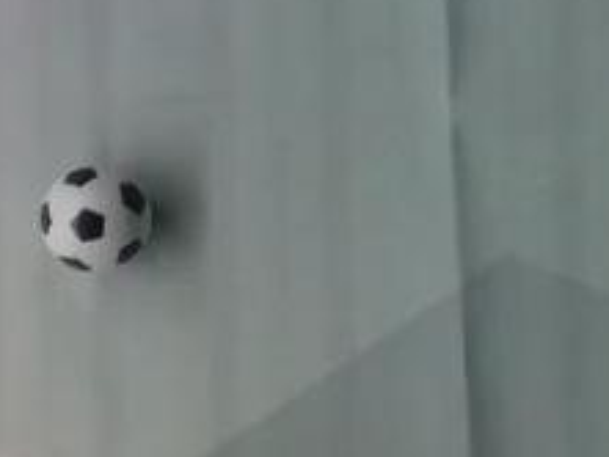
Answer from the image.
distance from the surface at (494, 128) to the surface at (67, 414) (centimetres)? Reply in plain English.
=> A straight line from the surface at (494, 128) to the surface at (67, 414) would be 17.5 cm long.
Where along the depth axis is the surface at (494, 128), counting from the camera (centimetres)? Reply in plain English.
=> The estimated depth of the surface at (494, 128) from the camera is 42.3 cm.
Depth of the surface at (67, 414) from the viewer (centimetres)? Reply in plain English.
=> The surface at (67, 414) lies at roughly 42.7 cm from the camera.
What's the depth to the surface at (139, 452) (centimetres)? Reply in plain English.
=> In this image, the depth of the surface at (139, 452) is roughly 42.7 cm.
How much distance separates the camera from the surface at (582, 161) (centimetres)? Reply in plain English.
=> The picture puts the surface at (582, 161) at a depth of 42.3 cm.
